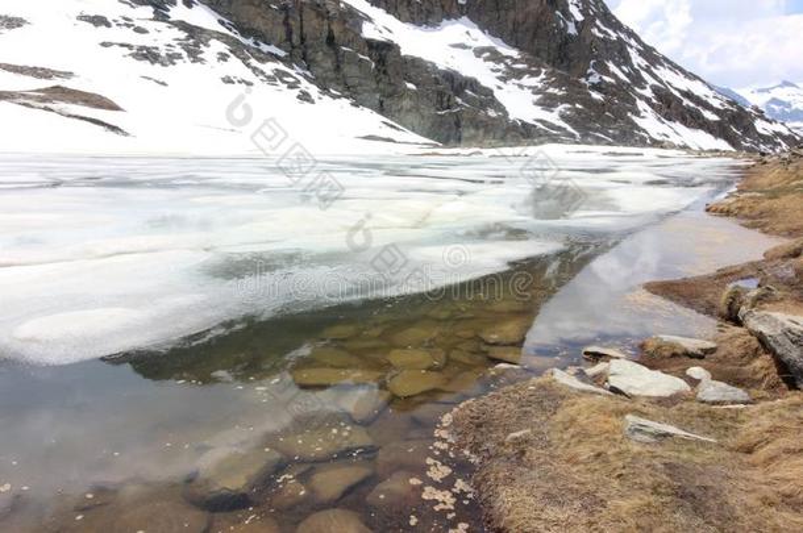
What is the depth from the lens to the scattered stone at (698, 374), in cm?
561.7
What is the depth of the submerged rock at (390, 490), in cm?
379.3
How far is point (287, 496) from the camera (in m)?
3.740
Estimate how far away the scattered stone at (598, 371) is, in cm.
569.1
